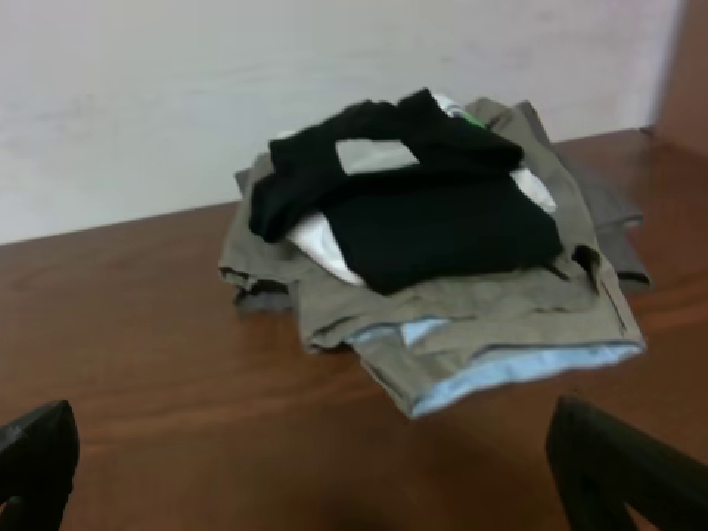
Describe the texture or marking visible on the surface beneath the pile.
The brown surface has streaks of darker and lighter wood grain.
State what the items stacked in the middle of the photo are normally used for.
They look like clothes, which are normally worn on the body.
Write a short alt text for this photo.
A small stack of folded clothes sits on a brown wooden surface against a pale wall, with dark gripper fingers at the lower edges.
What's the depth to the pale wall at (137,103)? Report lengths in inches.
About 20.2 inches.
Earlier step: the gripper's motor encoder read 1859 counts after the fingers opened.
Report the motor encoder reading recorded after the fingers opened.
1859 counts
